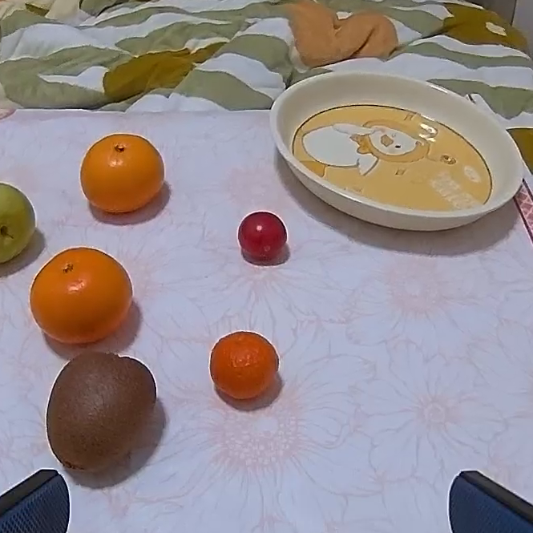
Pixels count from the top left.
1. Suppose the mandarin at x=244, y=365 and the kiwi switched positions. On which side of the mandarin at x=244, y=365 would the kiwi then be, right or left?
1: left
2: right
2
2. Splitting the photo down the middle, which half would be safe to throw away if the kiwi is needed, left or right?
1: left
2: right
2
